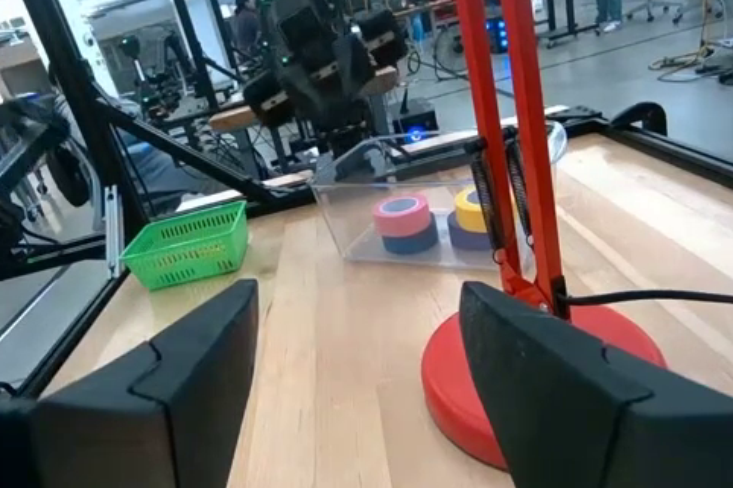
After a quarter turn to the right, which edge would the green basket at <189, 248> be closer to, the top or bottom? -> top
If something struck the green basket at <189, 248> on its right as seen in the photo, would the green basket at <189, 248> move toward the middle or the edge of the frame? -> the edge
